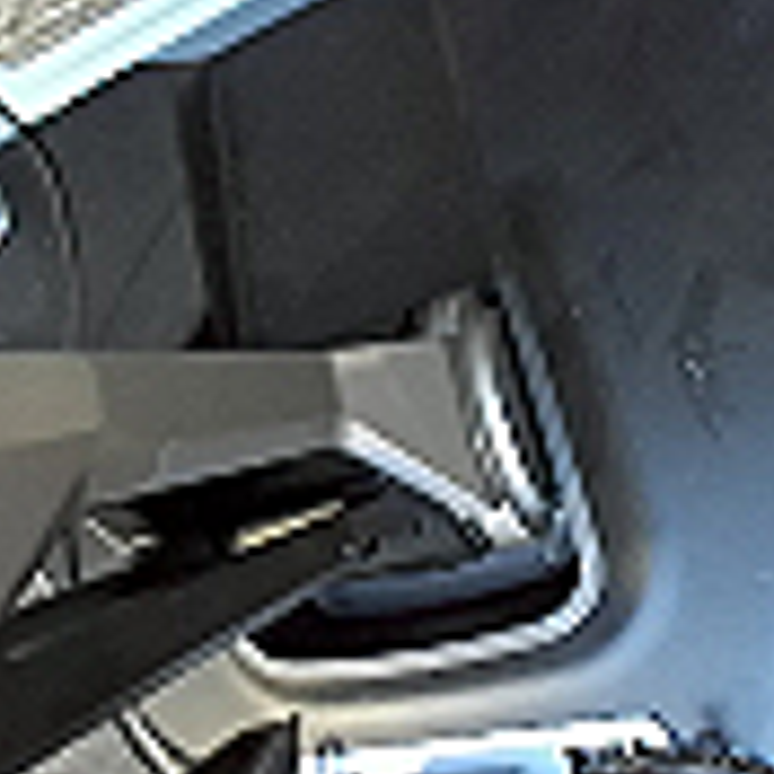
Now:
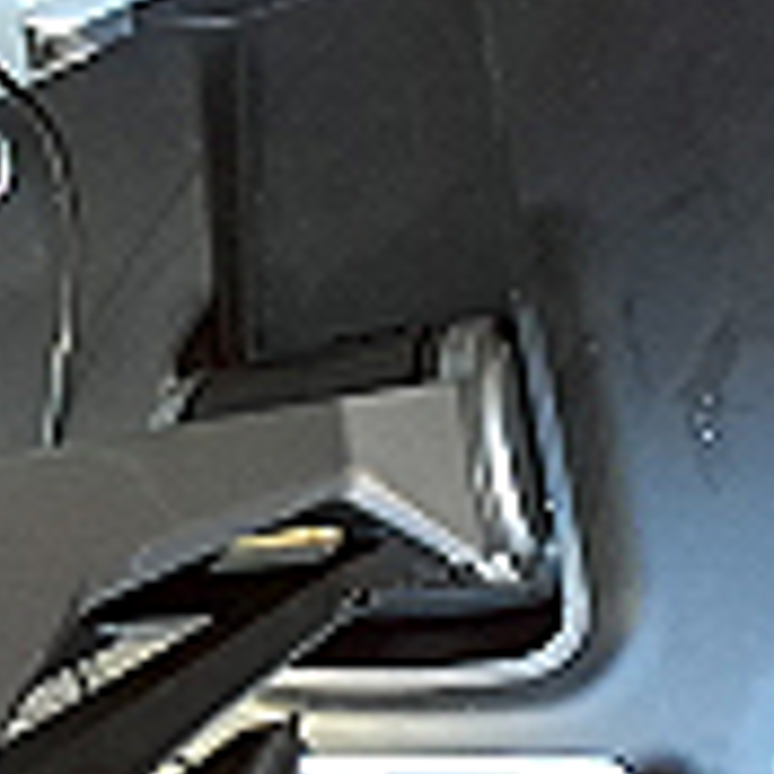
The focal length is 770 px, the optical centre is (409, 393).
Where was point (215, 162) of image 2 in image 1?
[199, 185]
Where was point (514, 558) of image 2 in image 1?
[522, 517]
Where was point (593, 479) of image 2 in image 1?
[593, 435]
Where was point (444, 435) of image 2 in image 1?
[435, 389]
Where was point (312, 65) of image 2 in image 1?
[283, 86]
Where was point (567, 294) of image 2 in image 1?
[546, 262]
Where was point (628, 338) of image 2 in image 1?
[610, 296]
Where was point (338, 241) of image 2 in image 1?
[323, 246]
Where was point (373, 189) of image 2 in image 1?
[352, 192]
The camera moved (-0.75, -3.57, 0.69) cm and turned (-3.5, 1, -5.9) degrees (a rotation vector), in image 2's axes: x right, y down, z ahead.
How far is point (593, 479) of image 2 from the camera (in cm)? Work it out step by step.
Same point in image 1: (593, 435)
Lens distortion: small
Without the rotation = (593, 435) rotated by (3.5, -1, 5.9) degrees = (576, 406)
Parallax in y = 406 - 479 = -73 px
Pixels from centre = 406 - 393 = 13 px
Depth = (focal length · move down - pixels from centre · move ahead) / parallax = (770 · (-3.57) - 13 · 0.69) / (-73) = (-2748.9 - 8.97) / (-73) = -2757.87 / (-73) = 37.8 cm
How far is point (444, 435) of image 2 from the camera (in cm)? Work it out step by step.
Same point in image 1: (435, 389)
Lens distortion: small
Without the rotation = (435, 389) rotated by (3.5, -1, 5.9) degrees = (424, 344)
Parallax in y = 344 - 435 = -91 px
Pixels from centre = 344 - 393 = -49 px
Depth = (focal length · move down - pixels from centre · move ahead) / parallax = (770 · (-3.57) - (-49) · 0.69) / (-91) = (-2748.9 - (-33.81)) / (-91) = -2715.09 / (-91) = 29.8 cm
